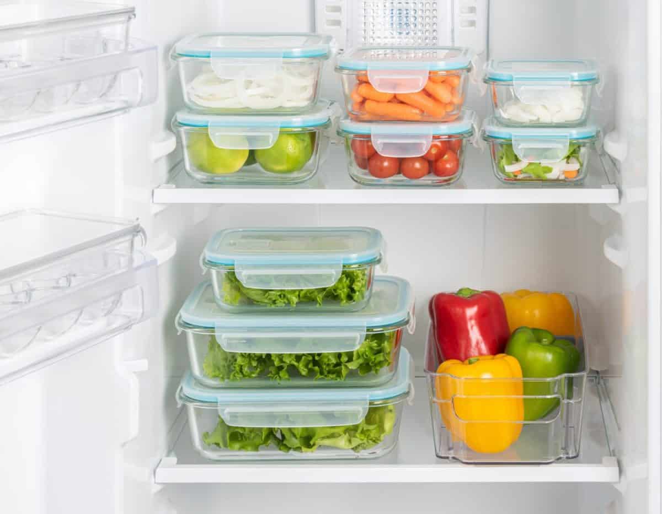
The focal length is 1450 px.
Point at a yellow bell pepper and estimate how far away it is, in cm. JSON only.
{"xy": [478, 401], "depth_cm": 148.6}
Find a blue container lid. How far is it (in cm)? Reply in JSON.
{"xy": [372, 317], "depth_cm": 148.9}
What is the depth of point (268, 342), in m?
1.49
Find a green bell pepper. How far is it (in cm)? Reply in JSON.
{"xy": [542, 366], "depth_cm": 155.4}
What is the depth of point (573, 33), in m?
1.69
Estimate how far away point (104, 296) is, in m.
1.16
